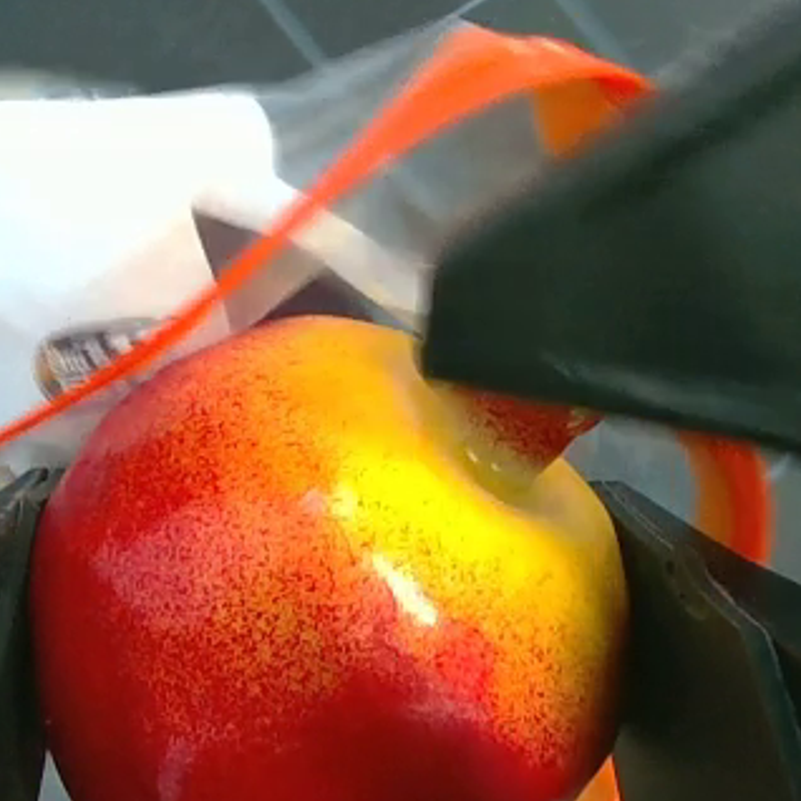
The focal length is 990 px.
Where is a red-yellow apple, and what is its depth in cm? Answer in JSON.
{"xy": [333, 595], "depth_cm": 9.4}
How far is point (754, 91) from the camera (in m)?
0.076
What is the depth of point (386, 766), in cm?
9.5
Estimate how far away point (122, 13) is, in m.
0.366
